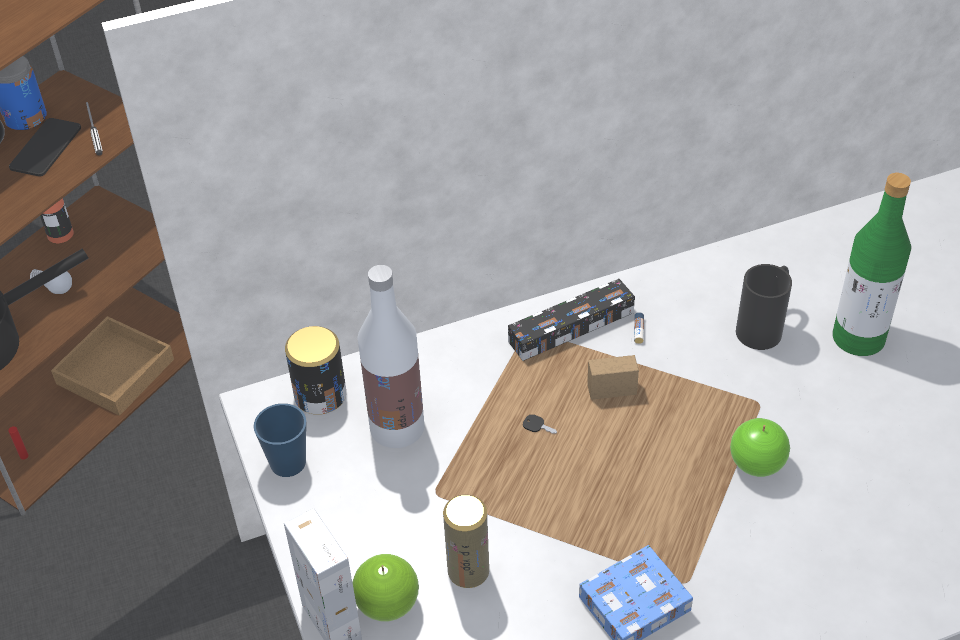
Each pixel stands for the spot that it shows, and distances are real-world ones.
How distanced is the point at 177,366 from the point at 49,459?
331 millimetres

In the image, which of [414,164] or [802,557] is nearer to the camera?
[802,557]

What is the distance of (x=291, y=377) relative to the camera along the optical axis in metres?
1.924

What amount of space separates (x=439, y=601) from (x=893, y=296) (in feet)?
2.459

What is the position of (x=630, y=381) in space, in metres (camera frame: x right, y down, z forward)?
(0.209, 0.085, 1.945)

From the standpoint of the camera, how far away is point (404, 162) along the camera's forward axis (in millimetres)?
2174

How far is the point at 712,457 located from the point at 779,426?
0.103 metres

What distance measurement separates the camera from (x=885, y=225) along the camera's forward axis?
1.850 m

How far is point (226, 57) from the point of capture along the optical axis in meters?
1.920

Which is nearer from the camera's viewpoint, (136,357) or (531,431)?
(531,431)

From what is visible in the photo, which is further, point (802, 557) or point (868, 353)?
point (868, 353)

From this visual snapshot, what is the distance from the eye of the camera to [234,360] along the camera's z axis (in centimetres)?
233.5

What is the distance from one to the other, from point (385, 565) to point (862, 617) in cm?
58.8

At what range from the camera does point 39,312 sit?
269.3 centimetres

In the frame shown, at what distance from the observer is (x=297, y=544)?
159.9 cm

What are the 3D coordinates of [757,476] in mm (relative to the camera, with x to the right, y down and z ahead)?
(366, 206, 1847)

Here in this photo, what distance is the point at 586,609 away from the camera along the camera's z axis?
173.7 centimetres
